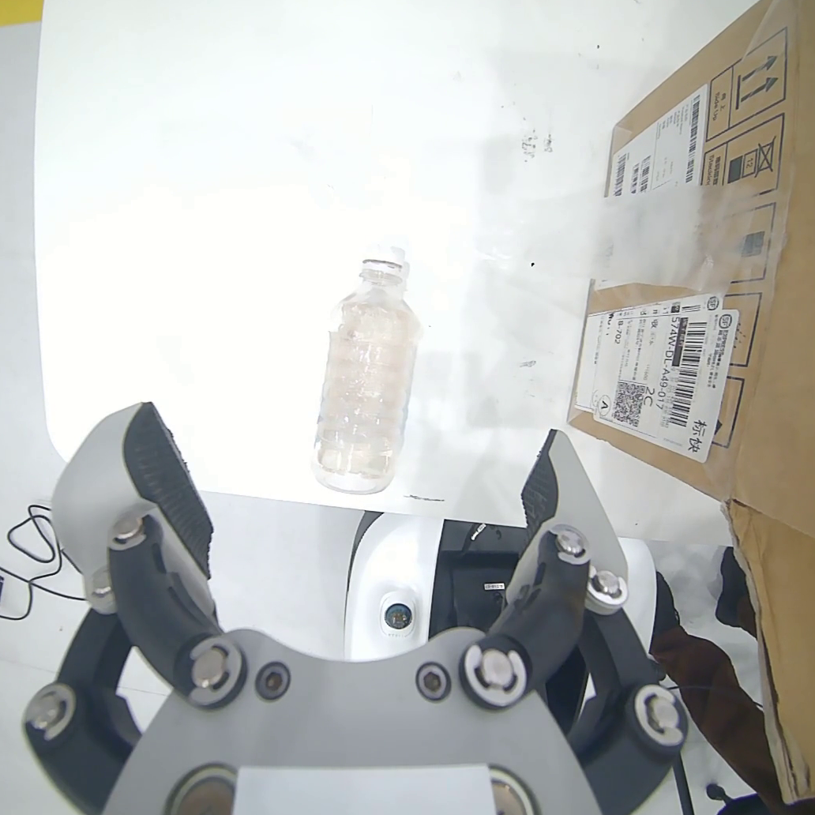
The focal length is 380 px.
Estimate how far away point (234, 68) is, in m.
0.276
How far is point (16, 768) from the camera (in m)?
1.294
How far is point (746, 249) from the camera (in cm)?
15.1
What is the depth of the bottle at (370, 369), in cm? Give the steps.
Real size ~ 6.4 cm
Opposite edges: (327, 362), (412, 376)
Apparent size = sqrt((412 - 327)**2 + (376 - 362)**2) = 86 px
Depth = focal length * real size / apparent size = 380 * 6.4 / 86 = 28.3 cm
